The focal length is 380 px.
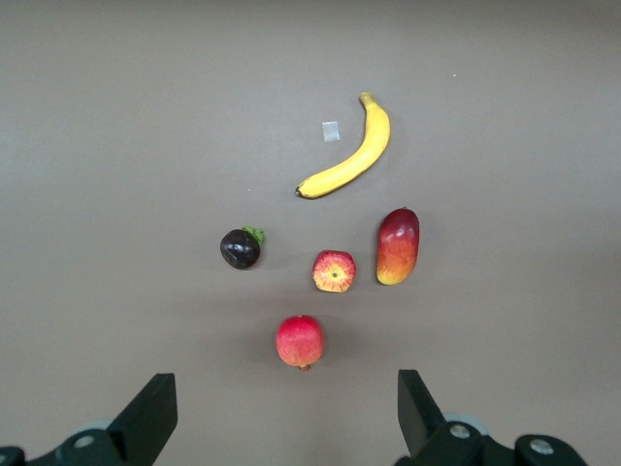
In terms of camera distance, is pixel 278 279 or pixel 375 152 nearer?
pixel 375 152

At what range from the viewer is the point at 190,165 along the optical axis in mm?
605

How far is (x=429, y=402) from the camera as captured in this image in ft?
0.401

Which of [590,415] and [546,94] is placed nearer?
[546,94]

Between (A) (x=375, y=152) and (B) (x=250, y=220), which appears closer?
(A) (x=375, y=152)

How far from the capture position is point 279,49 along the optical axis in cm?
58.9

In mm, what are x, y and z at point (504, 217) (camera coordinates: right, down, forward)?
(313, -32, 614)

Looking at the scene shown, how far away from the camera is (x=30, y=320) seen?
2.062 feet

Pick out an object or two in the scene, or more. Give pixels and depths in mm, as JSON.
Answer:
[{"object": "red pomegranate", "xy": [300, 341], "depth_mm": 571}, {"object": "green stem", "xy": [256, 234], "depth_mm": 596}, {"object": "apple", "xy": [333, 271], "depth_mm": 570}, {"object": "oblong dark-red fruit", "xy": [399, 247], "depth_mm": 563}, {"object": "banana", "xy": [350, 160], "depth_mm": 578}]

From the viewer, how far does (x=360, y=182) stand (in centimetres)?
61.0

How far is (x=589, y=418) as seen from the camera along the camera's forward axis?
649 mm

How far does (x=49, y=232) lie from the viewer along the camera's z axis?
61.4 cm

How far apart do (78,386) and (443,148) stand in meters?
0.735

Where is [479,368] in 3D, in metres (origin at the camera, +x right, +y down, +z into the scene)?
(0.284, 0.224, 0.639)

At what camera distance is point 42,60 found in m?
0.588

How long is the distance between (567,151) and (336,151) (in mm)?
375

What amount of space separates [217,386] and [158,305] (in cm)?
17.2

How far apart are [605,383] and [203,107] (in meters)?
0.821
